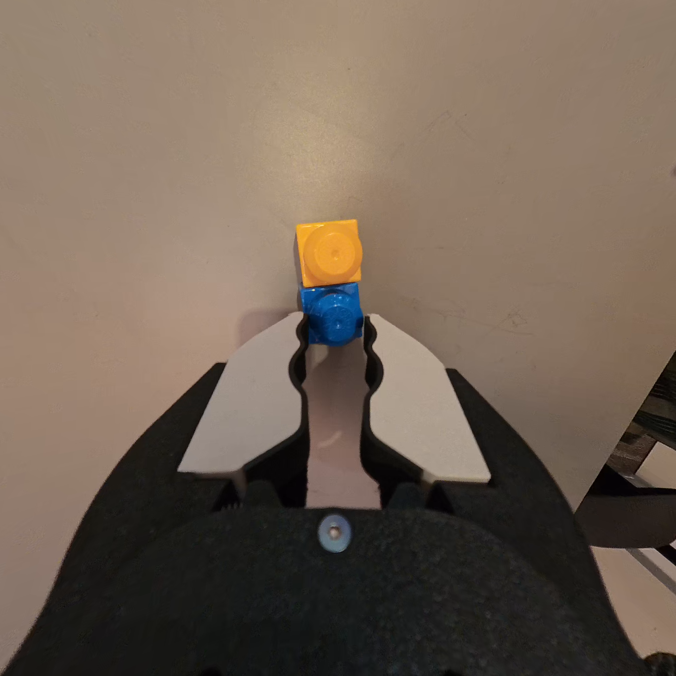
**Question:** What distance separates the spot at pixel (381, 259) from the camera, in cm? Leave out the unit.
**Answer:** 18.9

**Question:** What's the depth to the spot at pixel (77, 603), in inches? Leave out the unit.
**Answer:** 1.7

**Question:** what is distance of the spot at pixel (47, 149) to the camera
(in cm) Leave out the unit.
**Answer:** 14.7

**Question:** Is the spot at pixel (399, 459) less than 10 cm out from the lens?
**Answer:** Yes.

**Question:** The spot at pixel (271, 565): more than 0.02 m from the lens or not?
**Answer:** Yes.

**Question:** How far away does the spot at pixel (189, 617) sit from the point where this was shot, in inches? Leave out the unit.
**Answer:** 1.6

